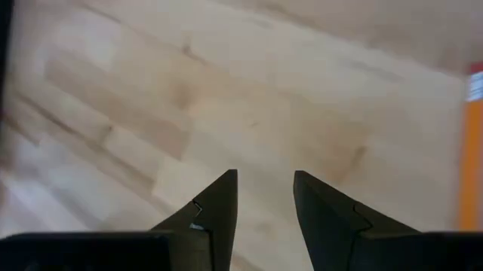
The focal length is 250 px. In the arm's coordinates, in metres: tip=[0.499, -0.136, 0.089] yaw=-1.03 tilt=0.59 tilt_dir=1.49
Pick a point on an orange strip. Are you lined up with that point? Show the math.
Orange strip: pixel (471, 157)
Spot straight below the gripper: (308, 163)
Gap right in the picture ≈ 0.092 m
Gap up in the picture ≈ 0.007 m
Picture right, in the arm's axes = (cos(yaw), sin(yaw)) = (cos(-1.03), sin(-1.03)) = (0.515, -0.857)
Picture up, in the arm's axes = (-sin(yaw), cos(yaw)) = (0.857, 0.515)
Move = gap right × picture right + gap up × picture up = 0.092 × (0.515, -0.857) + 0.007 × (0.857, 0.515) = (0.053, -0.075) m
Goal = tip + move = (0.499, -0.136) + (0.053, -0.075) = (0.552, -0.211) m
Length of the move = √(0.053² + (-0.075)²) = 0.092 m
Lined up (within 0.02 m)? 0.092 ≥ 0.02, so no
